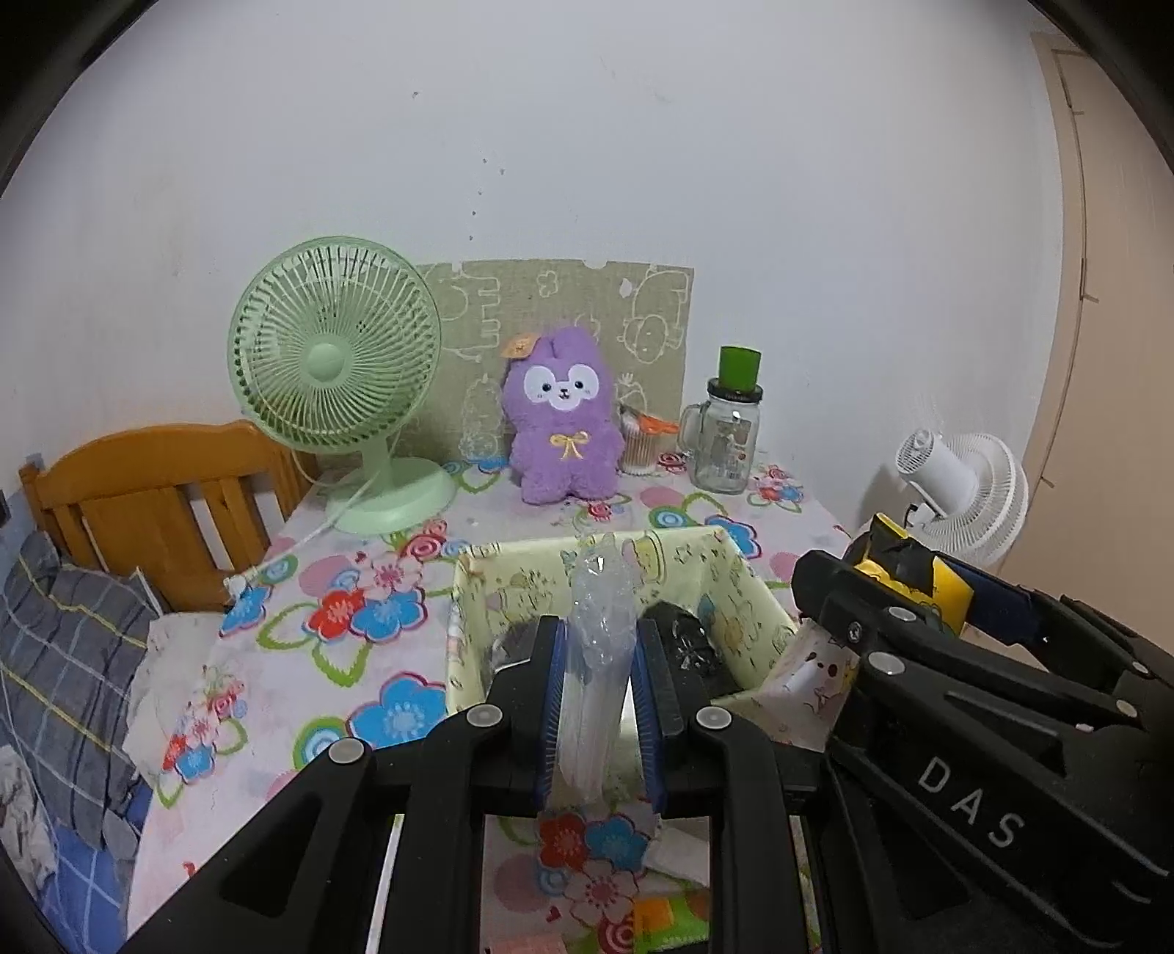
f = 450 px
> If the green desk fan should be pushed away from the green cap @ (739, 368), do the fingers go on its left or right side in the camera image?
right
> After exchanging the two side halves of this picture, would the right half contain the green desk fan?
yes
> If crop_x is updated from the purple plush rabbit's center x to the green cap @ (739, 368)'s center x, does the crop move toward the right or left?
right
